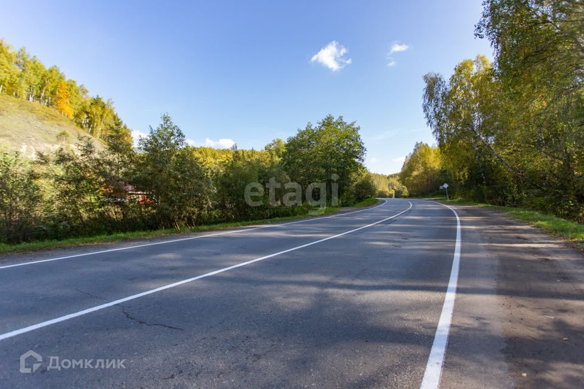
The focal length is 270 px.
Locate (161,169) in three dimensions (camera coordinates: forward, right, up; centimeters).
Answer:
(1362, -652, 126)

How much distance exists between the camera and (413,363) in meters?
2.56

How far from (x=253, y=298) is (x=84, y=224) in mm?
12045

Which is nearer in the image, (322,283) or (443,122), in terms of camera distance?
(322,283)

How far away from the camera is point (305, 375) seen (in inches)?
94.5

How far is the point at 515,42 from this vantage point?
32.3 ft

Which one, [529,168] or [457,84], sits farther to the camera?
[457,84]

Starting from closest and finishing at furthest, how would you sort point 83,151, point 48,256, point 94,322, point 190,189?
point 94,322, point 48,256, point 83,151, point 190,189

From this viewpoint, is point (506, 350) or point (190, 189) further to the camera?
point (190, 189)

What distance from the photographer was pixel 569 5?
8.52m

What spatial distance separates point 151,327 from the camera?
130 inches

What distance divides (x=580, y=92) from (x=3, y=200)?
21.4 meters

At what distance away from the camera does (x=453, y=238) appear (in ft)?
30.9

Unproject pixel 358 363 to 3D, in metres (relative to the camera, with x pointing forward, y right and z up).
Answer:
(2.57, 0.62, -1.59)

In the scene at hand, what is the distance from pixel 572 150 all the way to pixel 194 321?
60.7 ft

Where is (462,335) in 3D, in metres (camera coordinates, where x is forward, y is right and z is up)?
(3.09, 1.93, -1.60)

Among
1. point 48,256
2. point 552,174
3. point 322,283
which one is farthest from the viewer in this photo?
point 552,174

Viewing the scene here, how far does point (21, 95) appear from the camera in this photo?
72.3 m

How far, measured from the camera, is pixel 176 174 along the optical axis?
547 inches

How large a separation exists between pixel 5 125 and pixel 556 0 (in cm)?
7121

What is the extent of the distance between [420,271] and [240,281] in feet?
11.8

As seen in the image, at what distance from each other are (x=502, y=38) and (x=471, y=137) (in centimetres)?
1551

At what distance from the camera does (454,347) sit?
2834 mm
